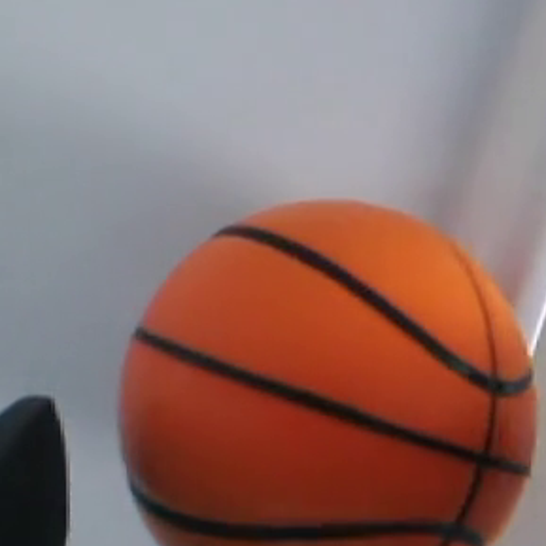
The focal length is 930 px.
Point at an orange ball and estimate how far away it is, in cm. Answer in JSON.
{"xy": [329, 395], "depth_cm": 10.9}
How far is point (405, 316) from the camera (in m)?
0.113
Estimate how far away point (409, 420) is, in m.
0.110
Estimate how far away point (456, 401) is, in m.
0.112
